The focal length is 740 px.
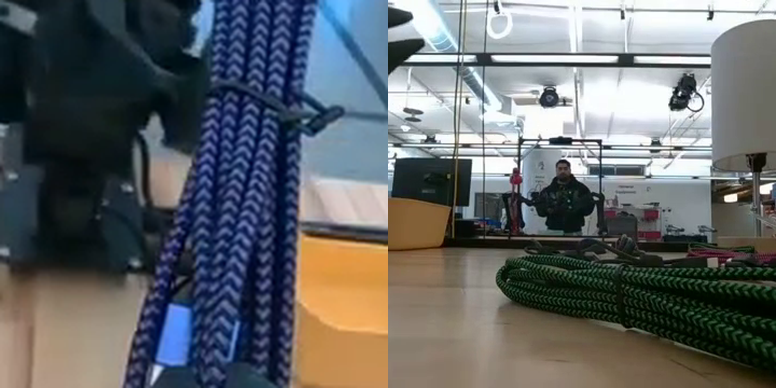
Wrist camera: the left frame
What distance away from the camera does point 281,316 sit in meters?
0.121

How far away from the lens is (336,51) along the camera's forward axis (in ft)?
11.287

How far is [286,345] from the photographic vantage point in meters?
0.120

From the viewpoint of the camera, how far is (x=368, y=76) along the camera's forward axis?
3.291m

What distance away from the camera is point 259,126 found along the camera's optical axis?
0.126m

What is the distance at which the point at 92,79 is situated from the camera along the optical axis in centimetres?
33.9

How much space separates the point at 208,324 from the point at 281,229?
0.074 feet

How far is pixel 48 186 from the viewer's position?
1.913 ft

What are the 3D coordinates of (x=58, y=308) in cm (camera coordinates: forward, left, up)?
(56.4, 10.7, -9.0)

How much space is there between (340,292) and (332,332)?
147mm

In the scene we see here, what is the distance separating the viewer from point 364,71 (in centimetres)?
333.1

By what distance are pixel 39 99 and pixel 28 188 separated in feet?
0.409

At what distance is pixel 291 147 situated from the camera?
0.422 ft

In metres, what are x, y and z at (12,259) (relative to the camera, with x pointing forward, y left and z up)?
(0.567, 0.143, -0.051)

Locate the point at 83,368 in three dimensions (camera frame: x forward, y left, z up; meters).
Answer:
(0.521, 0.081, -0.127)

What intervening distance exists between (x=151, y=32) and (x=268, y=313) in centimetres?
28.7

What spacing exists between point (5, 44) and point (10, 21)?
0.012m
